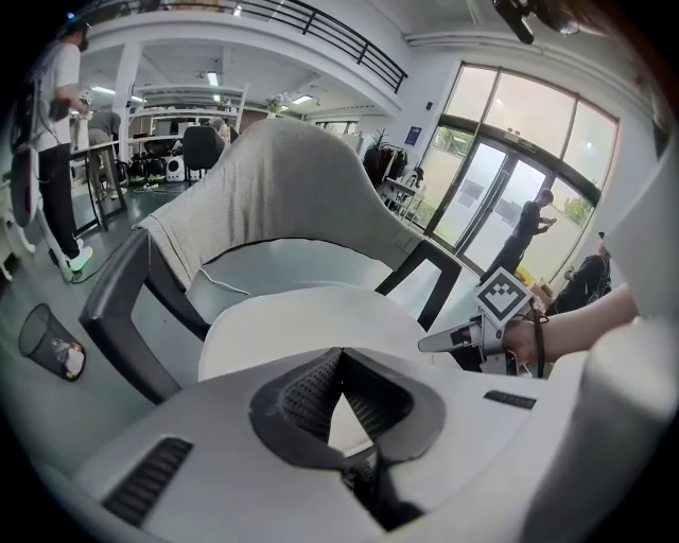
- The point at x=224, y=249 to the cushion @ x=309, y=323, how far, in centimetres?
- approx 20.7cm
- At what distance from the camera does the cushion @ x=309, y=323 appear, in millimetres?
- That's 293mm.
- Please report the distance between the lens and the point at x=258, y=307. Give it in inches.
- 10.9in, roughly.
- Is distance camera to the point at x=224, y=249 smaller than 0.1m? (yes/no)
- no
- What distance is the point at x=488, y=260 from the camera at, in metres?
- Somewhere near 2.394m.
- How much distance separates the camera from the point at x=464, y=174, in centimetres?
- Looks like 236.3cm.
